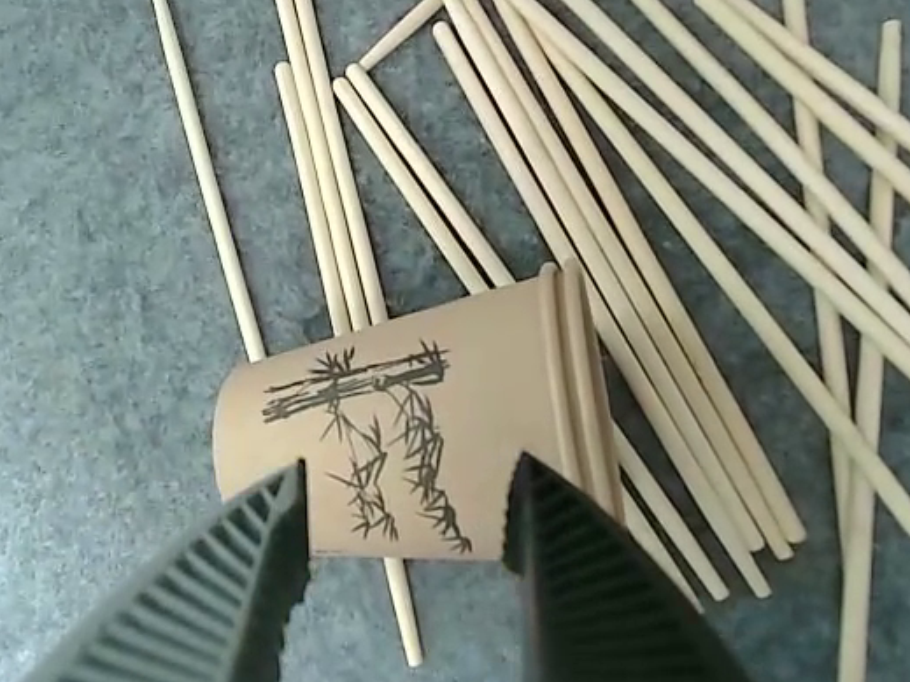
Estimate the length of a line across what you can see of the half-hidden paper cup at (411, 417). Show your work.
Real size ≈ 5.8 cm
Edge pixels: (381, 325), (457, 559)
Apparent size = √((457 − 381)² + (559 − 325)²) = 246 px
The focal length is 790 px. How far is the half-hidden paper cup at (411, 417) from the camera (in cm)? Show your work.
Distance = focal length × real size ÷ apparent size = 790 × 5.8 ÷ 246 = 18.6 cm
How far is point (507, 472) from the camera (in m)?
0.17
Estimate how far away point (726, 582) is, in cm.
22.1
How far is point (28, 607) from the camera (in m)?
0.26
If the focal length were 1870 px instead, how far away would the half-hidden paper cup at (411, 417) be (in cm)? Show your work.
Distance = focal length × real size ÷ apparent size = 1870 × 5.8 ÷ 246 = 44.1 cm
